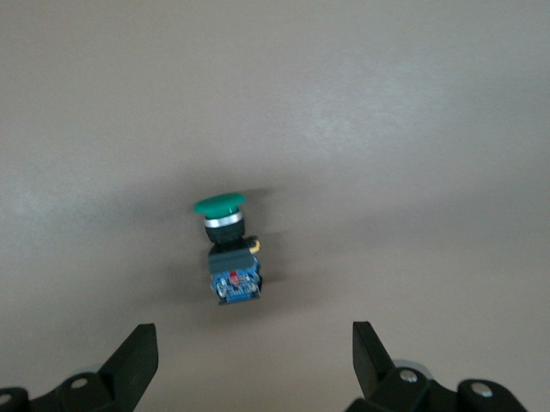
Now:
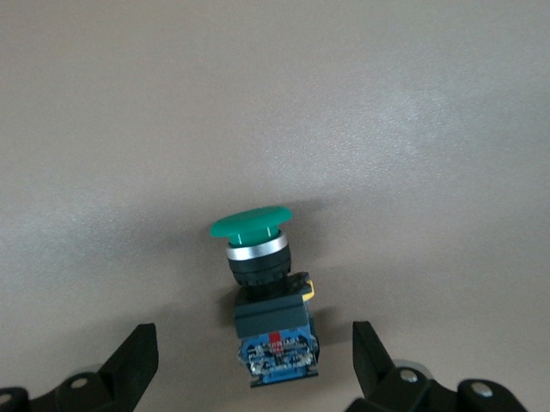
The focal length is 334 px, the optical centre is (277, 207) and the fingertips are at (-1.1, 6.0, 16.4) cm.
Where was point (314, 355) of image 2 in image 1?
[257, 286]
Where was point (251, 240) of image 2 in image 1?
[219, 215]
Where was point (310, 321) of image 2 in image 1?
[256, 264]
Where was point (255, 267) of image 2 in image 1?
[221, 232]
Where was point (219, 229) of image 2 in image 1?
[199, 208]
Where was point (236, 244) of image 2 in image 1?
[210, 217]
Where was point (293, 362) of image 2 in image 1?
[244, 290]
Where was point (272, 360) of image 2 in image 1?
[232, 288]
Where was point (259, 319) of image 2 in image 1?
[224, 263]
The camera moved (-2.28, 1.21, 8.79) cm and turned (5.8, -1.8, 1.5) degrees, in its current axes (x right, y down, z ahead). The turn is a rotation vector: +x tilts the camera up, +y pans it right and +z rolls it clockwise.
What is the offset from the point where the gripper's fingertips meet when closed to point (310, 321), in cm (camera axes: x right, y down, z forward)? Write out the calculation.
Same point in image 1: (256, 264)
Lens distortion: small
Corrected for the turn = (256, 264) rotated by (-5.8, 1.8, -1.5) degrees = (268, 300)
Parallax in x = 268 - 310 = -42 px
Pixels from centre = 268 - 277 = -9 px
Depth = (focal length · move right - pixels from centre · move ahead) / parallax = (334 · (-2.28) - (-9) · 8.79) / (-42) = (-761.52 - (-79.11)) / (-42) = -682.41 / (-42) = 16.2 cm
Right of the camera = (x - centre x) · depth / focal length = (310 - 277) · 16.2 / 334 = 1.6 cm
Down from the camera = (y - centre y) · depth / focal length = (321 - 207) · 16.2 / 334 = 5.5 cm
Offset = (right, down, depth) - fingertips = (1.6, 5.5, 16.2) - (-1.1, 6.0, 16.4) = (2.7, -0.5, -0.2) cm
Between the fingers? maybe
